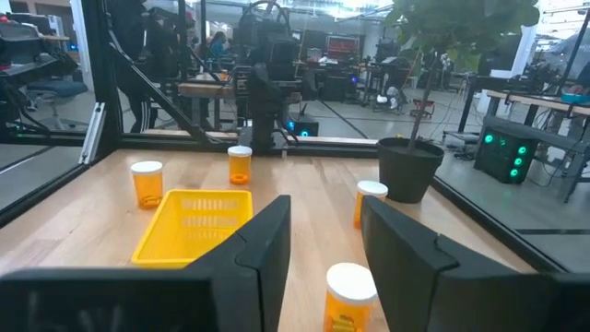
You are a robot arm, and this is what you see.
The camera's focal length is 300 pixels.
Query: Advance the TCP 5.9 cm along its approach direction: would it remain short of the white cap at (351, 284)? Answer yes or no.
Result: yes
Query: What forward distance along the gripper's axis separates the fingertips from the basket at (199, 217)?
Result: Still 25.9 cm.
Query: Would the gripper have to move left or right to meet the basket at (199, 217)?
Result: For the basket at (199, 217), it's left.
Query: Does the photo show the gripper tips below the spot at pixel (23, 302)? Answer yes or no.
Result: No.
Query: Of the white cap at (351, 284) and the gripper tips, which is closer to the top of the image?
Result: The gripper tips are nearer the top of the image than the white cap at (351, 284).
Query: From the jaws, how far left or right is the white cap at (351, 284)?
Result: Something like 3.7 cm to the right.
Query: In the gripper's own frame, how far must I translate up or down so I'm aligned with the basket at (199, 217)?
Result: The gripper should go 15.0 cm down.
